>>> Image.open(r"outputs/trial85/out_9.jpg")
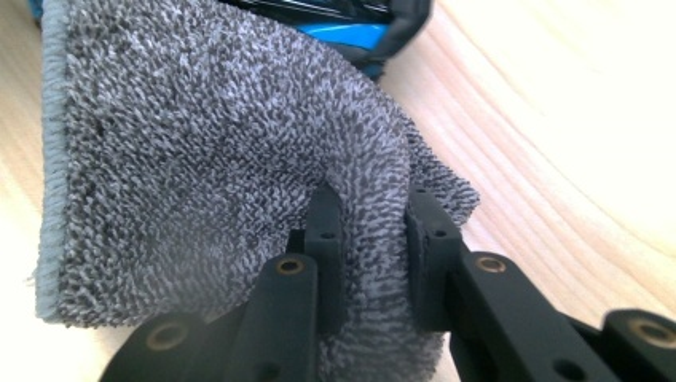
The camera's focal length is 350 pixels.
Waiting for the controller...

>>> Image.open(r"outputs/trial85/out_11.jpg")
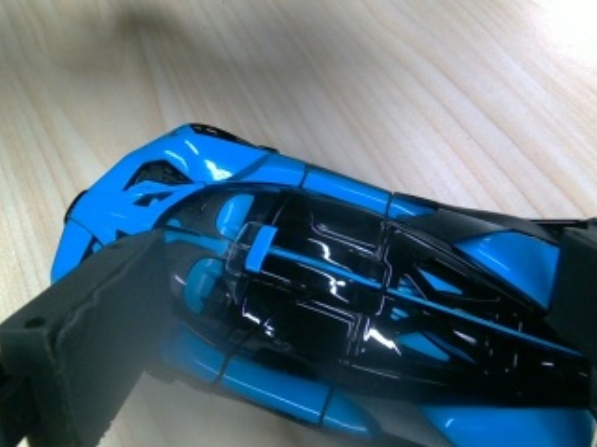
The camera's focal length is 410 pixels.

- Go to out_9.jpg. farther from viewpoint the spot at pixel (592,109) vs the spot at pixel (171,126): spot at pixel (592,109)
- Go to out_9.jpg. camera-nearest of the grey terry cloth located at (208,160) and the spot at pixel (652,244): grey terry cloth located at (208,160)
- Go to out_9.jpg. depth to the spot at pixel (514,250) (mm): 129
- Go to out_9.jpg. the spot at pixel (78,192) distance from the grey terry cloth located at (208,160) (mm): 28
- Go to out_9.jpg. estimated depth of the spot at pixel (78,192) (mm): 75
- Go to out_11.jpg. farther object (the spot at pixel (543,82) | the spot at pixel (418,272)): spot at pixel (543,82)
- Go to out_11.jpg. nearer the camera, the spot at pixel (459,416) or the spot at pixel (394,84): spot at pixel (459,416)
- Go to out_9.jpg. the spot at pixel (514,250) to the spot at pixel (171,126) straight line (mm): 122
